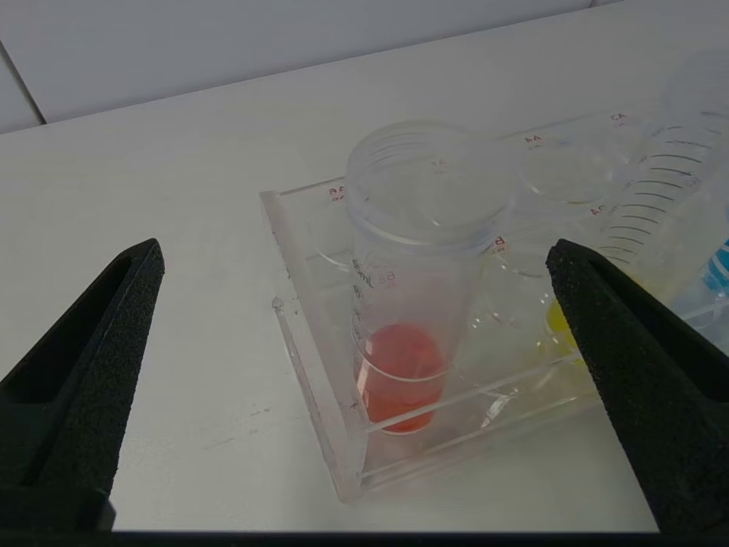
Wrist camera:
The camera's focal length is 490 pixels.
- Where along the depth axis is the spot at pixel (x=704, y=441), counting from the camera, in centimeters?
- That's 7.4 cm.
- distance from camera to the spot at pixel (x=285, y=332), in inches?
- About 8.3 in.
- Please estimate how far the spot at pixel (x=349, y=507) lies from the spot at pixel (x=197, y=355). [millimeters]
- Roughly 86 mm in a straight line.
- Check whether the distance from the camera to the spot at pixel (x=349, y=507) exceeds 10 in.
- no
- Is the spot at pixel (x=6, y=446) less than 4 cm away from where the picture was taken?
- no
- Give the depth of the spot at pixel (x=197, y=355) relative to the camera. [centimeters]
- About 20.3 cm from the camera.
